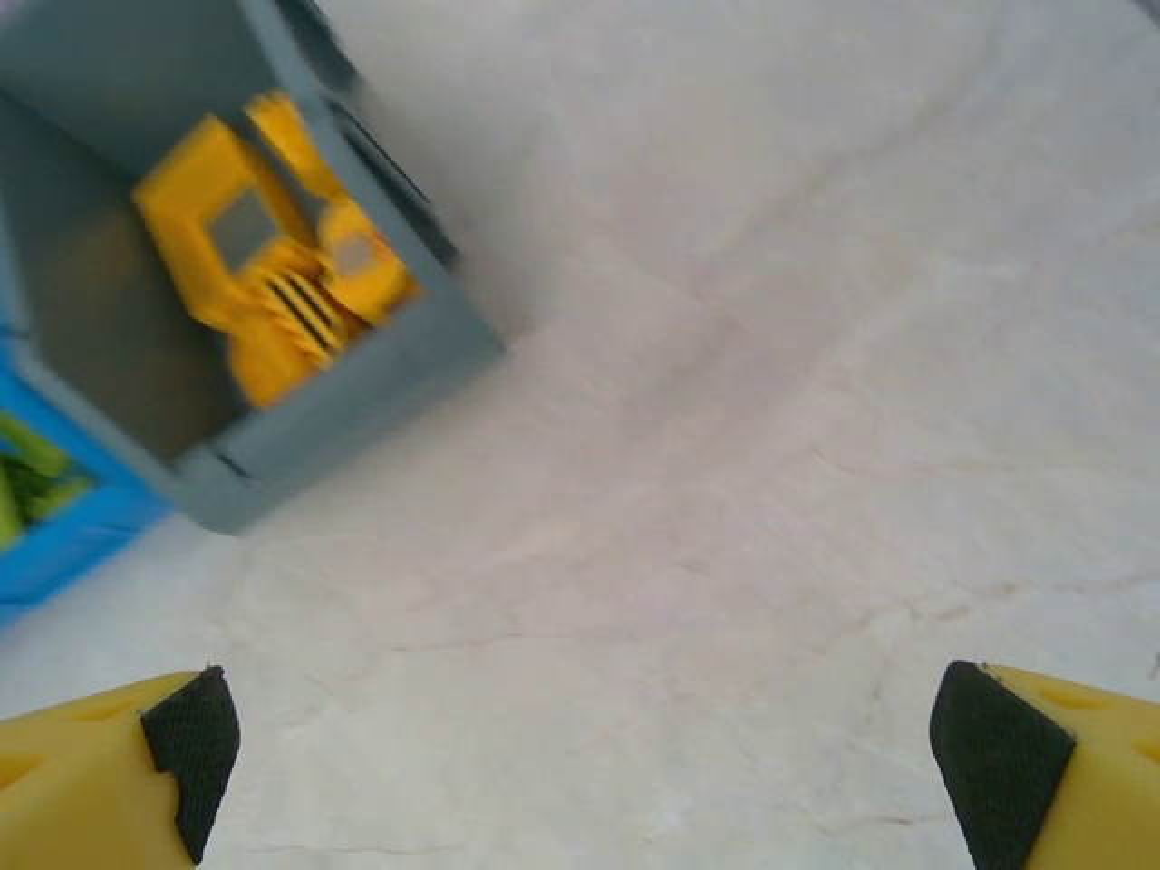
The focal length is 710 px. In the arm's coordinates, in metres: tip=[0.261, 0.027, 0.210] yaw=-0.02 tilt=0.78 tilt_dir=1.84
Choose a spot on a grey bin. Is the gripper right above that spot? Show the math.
Grey bin: at (106, 80)
Where the gripper would land: (725, 664)
Error right in the image ≈ -0.284 m
Error up in the image ≈ 0.286 m
Image right, in the arm's axes = (cos(yaw), sin(yaw)) = (cos(-0.02), sin(-0.02)) = (1.000, -0.020)
Image up, in the arm's axes = (-sin(yaw), cos(yaw)) = (0.020, 1.000)
Move = error right × image right + error up × image up = -0.284 × (1.000, -0.020) + 0.286 × (0.020, 1.000) = (-0.278, 0.292) m
Target = tip + move = (0.261, 0.027) + (-0.278, 0.292) = (-0.017, 0.319) m
Length of the move = √((-0.278)² + 0.292²) = 0.403 m
Lined up (within 0.02 m)? 0.403 ≥ 0.02, so no
